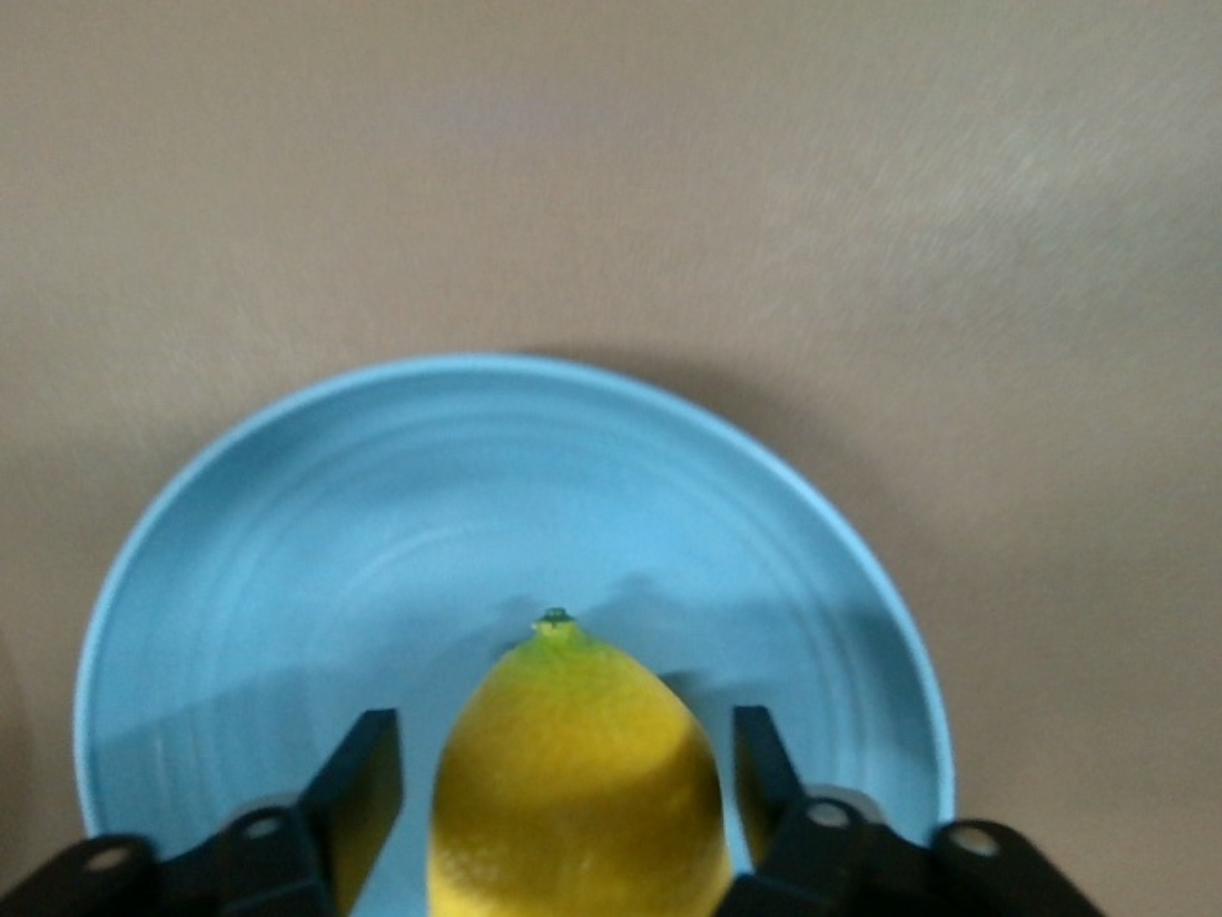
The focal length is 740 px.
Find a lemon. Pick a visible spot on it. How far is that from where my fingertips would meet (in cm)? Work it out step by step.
Where the fingertips would meet: pixel (567, 730), depth: about 16.4 cm
Lemon: pixel (573, 776), depth: about 13.1 cm
Ahead = object depth - fingertip depth = 13.1 - 16.4 = -3.3 cm
Right of the fingertips: about 0.3 cm
Down from the fingertips: about -0.4 cm
Straight-line distance = sqrt(ahead^2 + right^2 + down^2) = sqrt((-3.3)^2 + 0.3^2 + (-0.4)^2) = 3.3 cm
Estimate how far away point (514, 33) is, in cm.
16.1
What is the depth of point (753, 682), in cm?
17.3
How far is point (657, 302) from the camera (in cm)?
16.8
